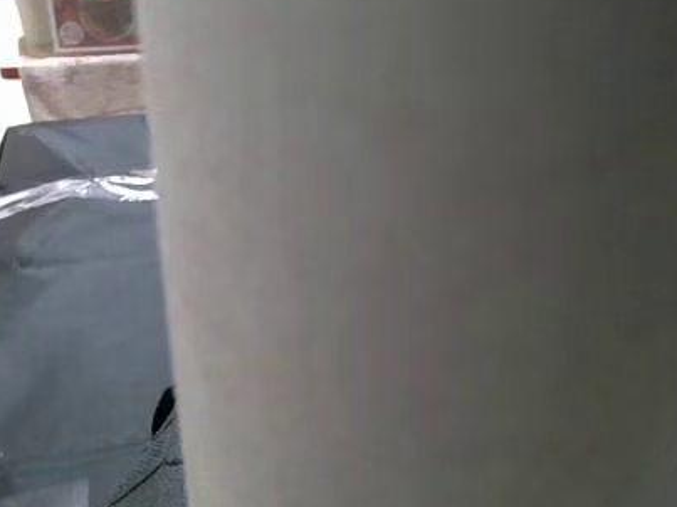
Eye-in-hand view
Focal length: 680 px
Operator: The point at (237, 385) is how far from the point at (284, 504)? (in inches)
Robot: 0.4in.
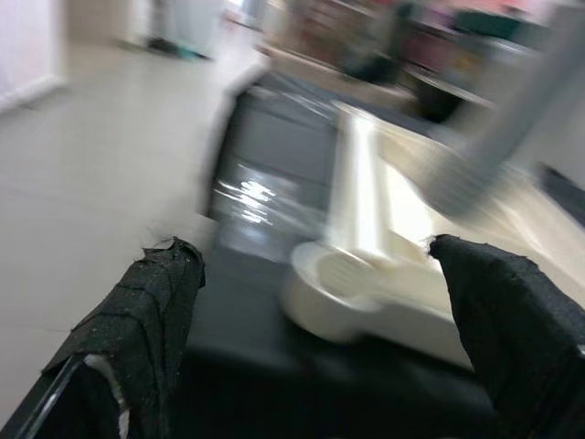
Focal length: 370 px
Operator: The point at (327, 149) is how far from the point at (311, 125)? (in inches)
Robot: 3.5in.
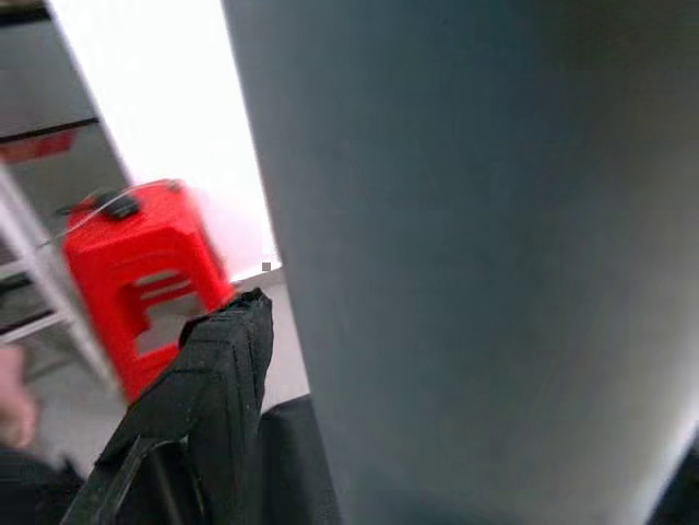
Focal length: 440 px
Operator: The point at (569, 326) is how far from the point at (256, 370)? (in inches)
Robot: 2.5in.
